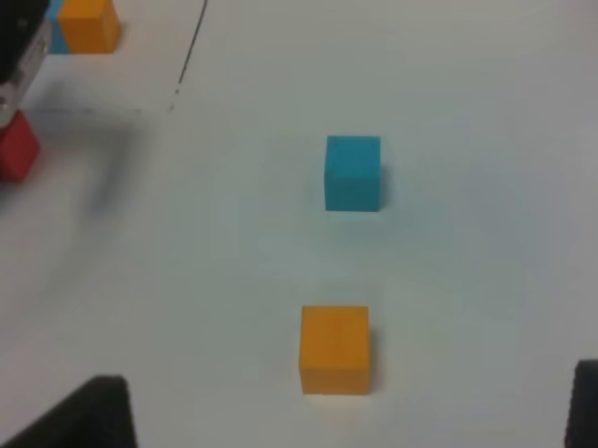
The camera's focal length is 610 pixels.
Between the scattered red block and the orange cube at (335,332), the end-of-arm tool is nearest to the orange cube.
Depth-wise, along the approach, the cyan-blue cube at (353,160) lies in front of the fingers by 28.3 centimeters.
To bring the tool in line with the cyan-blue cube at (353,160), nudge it right.
